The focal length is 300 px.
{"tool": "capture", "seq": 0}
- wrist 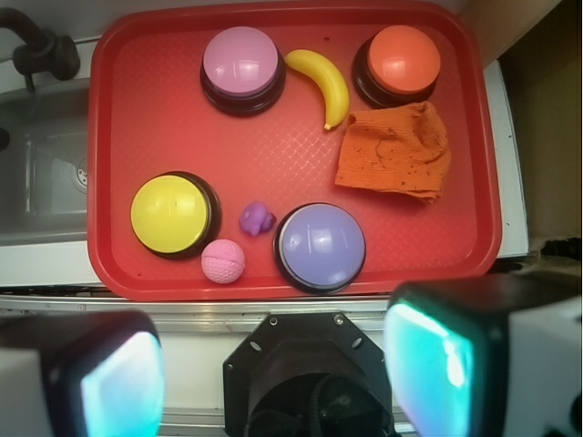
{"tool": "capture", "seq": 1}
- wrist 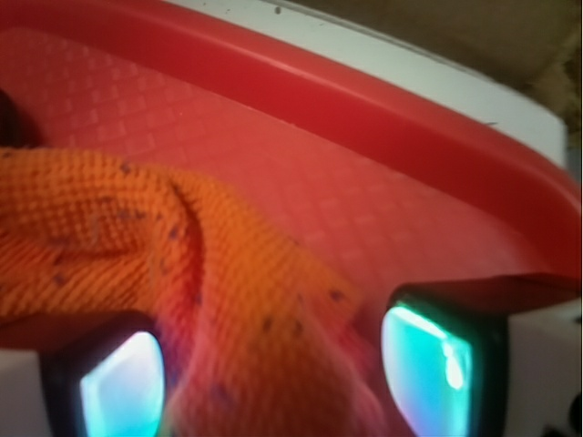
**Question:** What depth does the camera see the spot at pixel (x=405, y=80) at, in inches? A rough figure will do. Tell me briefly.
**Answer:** 5 inches from the camera.

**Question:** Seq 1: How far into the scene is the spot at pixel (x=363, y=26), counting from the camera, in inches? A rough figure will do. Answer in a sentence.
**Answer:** The spot at pixel (x=363, y=26) sits about 5 inches away.

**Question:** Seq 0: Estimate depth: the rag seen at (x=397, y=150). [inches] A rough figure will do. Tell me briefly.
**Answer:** Approximately 11 inches.

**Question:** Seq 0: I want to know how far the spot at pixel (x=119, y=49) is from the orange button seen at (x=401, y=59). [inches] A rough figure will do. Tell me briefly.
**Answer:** About 12 inches.

